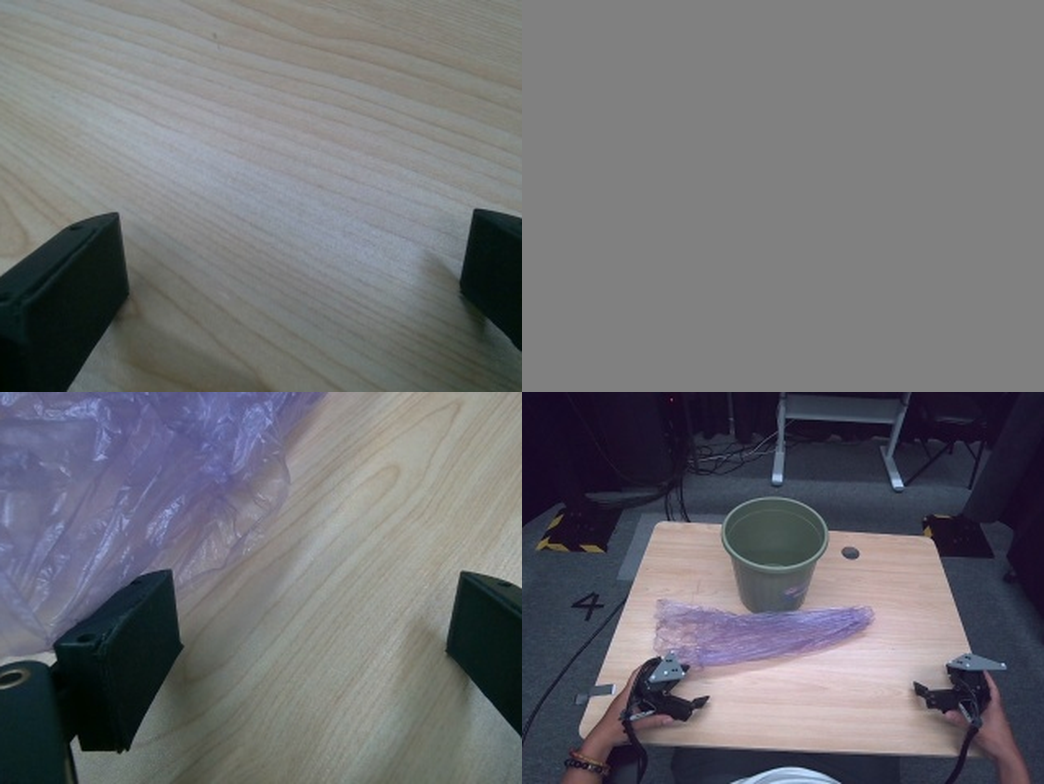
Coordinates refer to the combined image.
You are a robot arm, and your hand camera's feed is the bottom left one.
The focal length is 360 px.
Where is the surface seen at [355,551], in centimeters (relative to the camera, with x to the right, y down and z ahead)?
(3.1, -1.2, 11.4)

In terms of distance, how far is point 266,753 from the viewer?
9.0cm

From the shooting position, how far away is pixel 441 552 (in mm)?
112

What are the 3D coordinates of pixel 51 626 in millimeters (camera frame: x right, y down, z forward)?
(-57, 11, 101)

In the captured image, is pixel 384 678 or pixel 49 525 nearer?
pixel 384 678

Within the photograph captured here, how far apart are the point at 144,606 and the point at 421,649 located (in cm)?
7.5

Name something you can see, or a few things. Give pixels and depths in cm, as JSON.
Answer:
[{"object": "bag", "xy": [94, 491], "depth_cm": 12.2}]

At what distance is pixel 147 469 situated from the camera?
0.126 meters

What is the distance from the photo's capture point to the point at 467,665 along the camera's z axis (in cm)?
8.6

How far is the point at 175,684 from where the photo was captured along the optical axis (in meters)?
0.099

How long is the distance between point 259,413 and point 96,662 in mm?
114

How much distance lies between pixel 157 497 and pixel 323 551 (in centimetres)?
5.7

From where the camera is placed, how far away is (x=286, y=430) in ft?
0.449

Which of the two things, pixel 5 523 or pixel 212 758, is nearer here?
pixel 212 758

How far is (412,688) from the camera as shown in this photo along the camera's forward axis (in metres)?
0.094

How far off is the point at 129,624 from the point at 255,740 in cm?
4.5

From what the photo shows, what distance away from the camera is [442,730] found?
8.8 centimetres

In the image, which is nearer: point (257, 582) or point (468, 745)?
point (468, 745)
